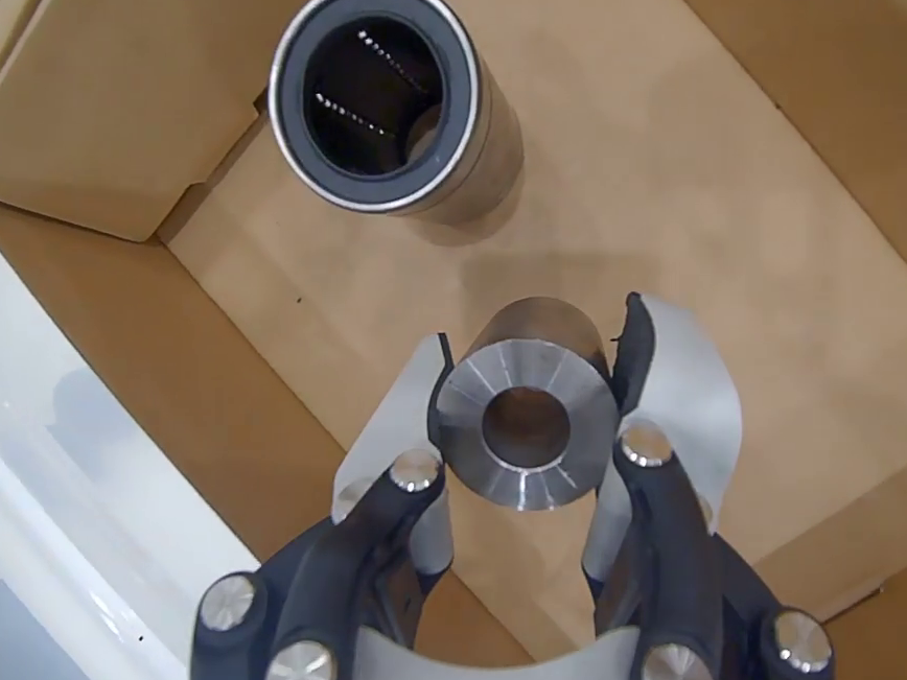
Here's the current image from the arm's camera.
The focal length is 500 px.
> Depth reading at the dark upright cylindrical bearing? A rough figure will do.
5 inches
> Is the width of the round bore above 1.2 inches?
no
